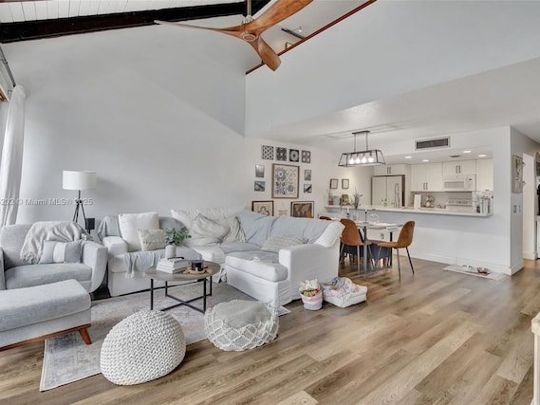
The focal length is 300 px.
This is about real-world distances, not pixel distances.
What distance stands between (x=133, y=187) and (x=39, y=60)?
6.39 ft

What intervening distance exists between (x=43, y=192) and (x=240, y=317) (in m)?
3.27

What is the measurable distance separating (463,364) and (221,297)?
95.8 inches

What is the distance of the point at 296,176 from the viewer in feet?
21.8

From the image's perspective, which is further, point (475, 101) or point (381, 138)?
point (381, 138)

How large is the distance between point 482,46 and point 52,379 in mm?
4255

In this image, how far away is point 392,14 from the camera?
3213 mm

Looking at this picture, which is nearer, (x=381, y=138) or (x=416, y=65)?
(x=416, y=65)

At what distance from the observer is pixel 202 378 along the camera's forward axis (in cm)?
201

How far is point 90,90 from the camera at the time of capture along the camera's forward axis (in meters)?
4.24

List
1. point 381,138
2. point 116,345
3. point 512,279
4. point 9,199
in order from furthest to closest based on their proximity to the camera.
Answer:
point 381,138, point 512,279, point 9,199, point 116,345

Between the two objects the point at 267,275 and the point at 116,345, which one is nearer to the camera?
the point at 116,345

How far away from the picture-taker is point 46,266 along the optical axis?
3098 millimetres

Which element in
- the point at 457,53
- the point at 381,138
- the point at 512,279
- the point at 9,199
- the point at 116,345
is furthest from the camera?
the point at 381,138

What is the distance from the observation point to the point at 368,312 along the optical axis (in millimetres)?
3128

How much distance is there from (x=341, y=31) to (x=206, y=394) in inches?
160

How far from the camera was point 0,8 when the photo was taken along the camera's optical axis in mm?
3147

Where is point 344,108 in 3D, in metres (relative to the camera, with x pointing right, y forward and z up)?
(0.95, 3.78, 1.19)

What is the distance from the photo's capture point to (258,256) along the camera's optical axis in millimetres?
3829

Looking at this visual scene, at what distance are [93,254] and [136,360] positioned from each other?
1.64 meters

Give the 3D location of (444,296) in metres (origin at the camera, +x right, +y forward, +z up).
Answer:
(2.14, 3.62, -1.15)

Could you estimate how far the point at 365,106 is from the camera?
3.68 meters

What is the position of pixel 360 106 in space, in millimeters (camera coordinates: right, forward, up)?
(1118, 3683, 1188)
